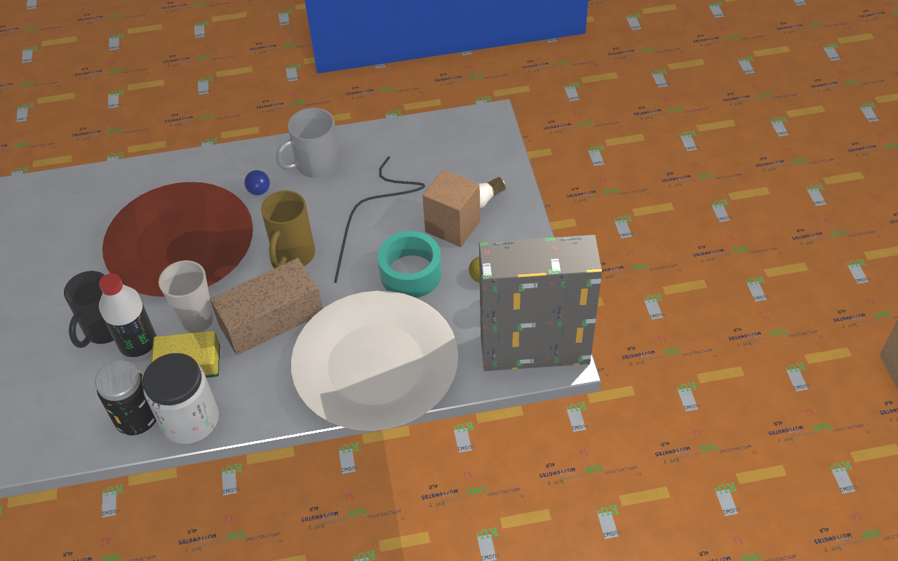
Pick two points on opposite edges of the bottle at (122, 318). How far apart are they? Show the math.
Real size ≈ 5.7 cm
Endpoints: (107, 326), (144, 309)
Apparent size = √((144 − 107)² + (326 − 309)²) = 41 px
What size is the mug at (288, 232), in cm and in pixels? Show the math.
Real size ≈ 11.0 cm
Endpoints: (280, 190), (293, 259)
Apparent size = √((293 − 280)² + (259 − 190)²) = 70 px
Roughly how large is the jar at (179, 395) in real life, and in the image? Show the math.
Real size ≈ 13.5 cm
Endpoints: (160, 356), (200, 439)
Apparent size = √((200 − 160)² + (439 − 356)²) = 92 px
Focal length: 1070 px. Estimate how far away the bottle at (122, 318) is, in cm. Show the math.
Distance from the camera = focal length × real size ÷ apparent size = 1070 × 5.7 ÷ 41 = 148.8 cm
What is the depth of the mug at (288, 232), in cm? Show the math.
Distance from the camera = focal length × real size ÷ apparent size = 1070 × 11.0 ÷ 70 = 168.1 cm
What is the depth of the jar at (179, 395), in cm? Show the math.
Distance from the camera = focal length × real size ÷ apparent size = 1070 × 13.5 ÷ 92 = 157.0 cm
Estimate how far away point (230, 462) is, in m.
2.556
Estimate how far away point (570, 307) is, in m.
1.491
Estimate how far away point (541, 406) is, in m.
2.623
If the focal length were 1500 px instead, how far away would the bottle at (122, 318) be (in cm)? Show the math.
Distance from the camera = focal length × real size ÷ apparent size = 1500 × 5.7 ÷ 41 = 208.5 cm
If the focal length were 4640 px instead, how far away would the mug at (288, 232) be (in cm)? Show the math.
Distance from the camera = focal length × real size ÷ apparent size = 4640 × 11.0 ÷ 70 = 729.1 cm
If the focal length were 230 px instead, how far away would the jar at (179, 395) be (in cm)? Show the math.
Distance from the camera = focal length × real size ÷ apparent size = 230 × 13.5 ÷ 92 = 33.8 cm
